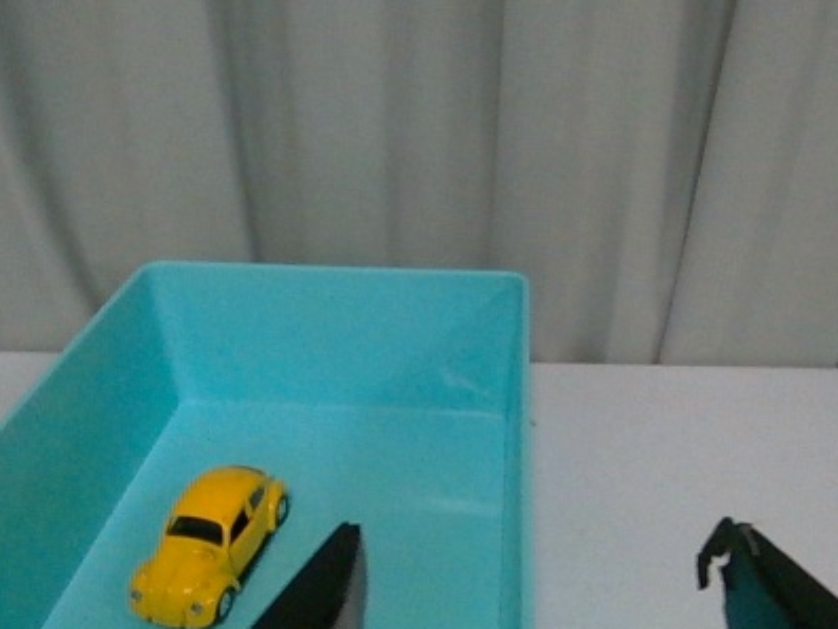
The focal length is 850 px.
how far is the yellow beetle toy at (210, 545) away from the gripper tips
approx. 33.1 centimetres

